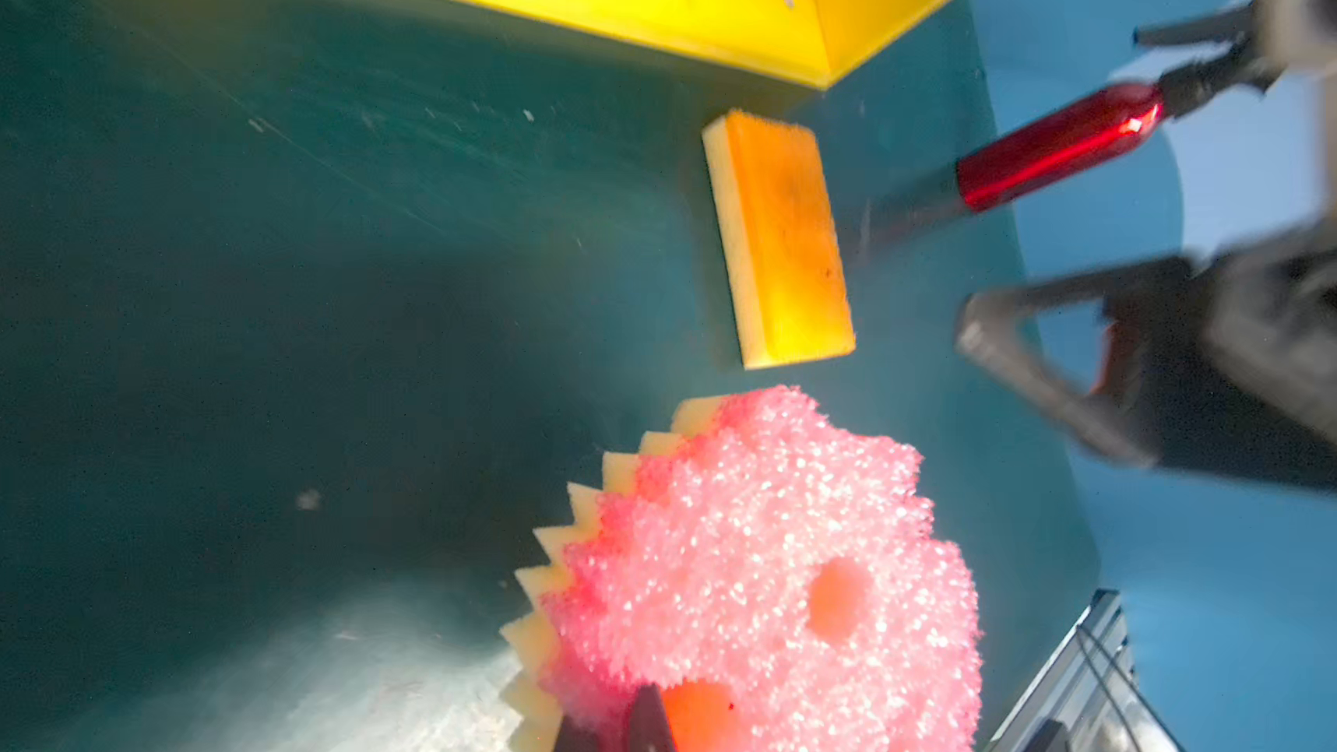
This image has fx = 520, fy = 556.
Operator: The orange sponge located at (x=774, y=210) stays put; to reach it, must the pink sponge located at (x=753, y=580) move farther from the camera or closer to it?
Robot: farther
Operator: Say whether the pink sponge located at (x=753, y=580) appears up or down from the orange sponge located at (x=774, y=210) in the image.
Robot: down
